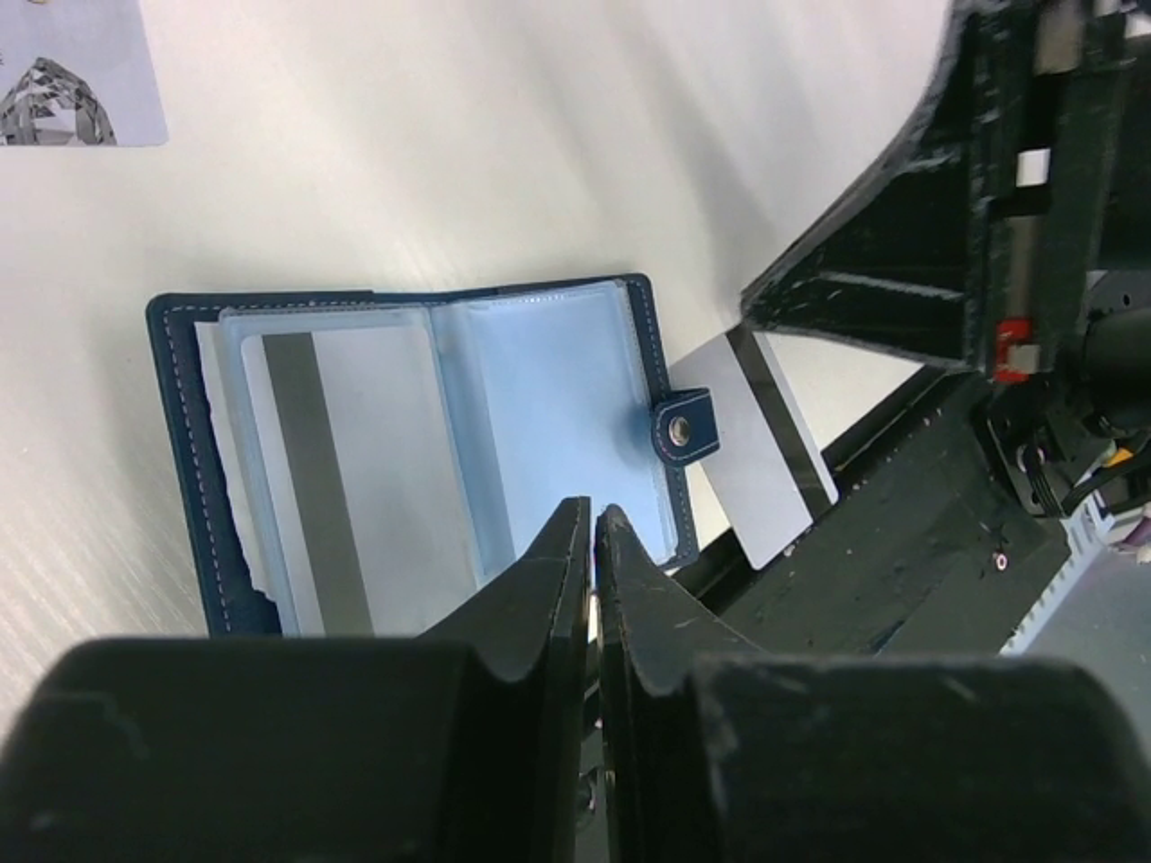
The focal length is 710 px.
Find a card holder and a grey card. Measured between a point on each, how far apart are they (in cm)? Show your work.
Card holder: pixel (486, 403), depth ≈ 20.7 cm
Grey card: pixel (78, 80), depth ≈ 17.6 cm
Offset across the image ≈ 12.8 cm
Depth offset = 20.7 - 17.6 = 3.1 cm
Straight-line distance = √(offset across the image² + depth offset²) = √(12.8² + 3.1²) = 13.2 cm
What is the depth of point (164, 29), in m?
0.185
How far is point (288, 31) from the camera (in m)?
0.200
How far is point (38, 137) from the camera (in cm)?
17.1
